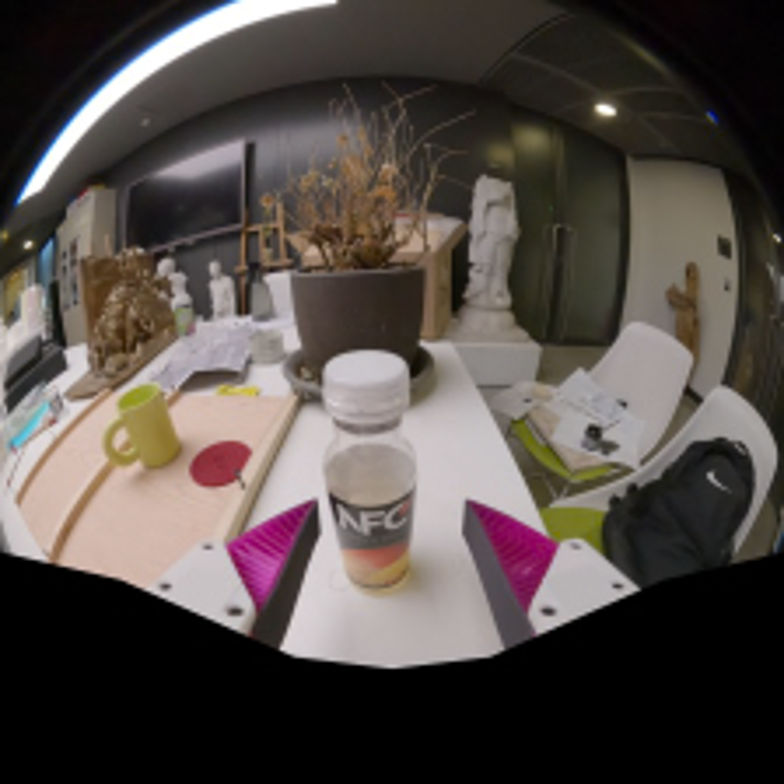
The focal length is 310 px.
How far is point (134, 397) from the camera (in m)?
0.319
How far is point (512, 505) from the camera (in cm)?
29.4
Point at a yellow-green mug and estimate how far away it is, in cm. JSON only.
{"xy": [145, 418], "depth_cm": 28.8}
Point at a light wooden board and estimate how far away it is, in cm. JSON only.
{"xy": [148, 512], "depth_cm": 24.4}
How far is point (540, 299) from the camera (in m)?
2.760
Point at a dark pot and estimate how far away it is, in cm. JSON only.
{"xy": [337, 313], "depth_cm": 41.2}
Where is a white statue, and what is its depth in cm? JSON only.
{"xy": [222, 288], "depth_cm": 203.0}
